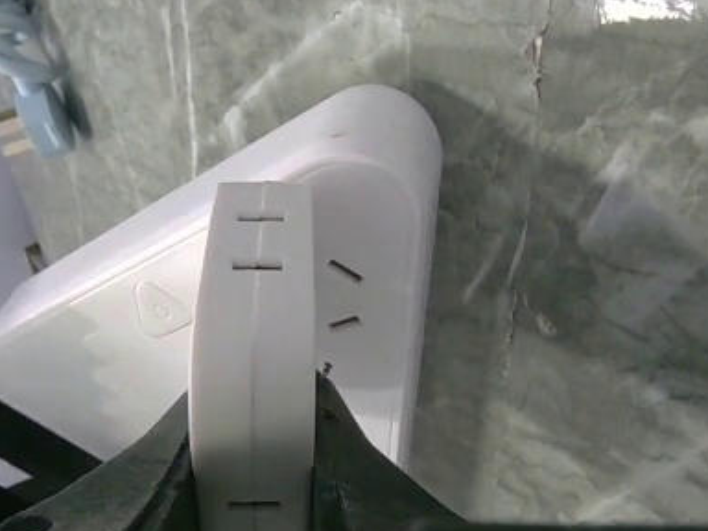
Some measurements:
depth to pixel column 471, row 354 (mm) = 179
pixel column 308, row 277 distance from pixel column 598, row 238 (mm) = 57
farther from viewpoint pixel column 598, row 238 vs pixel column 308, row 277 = pixel column 598, row 238
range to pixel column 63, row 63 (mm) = 343
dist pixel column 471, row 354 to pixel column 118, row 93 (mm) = 197
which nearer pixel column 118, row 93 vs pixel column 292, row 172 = pixel column 292, row 172
